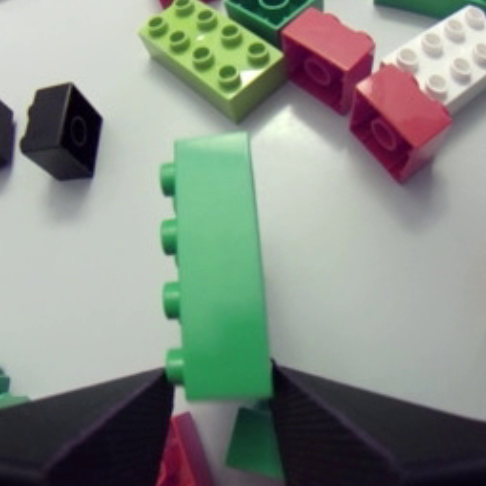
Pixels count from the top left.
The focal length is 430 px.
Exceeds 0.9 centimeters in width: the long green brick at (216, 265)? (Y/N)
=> Y.
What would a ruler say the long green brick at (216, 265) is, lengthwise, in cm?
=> 6.9 centimeters.
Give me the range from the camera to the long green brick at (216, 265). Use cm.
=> 10.9 centimeters.
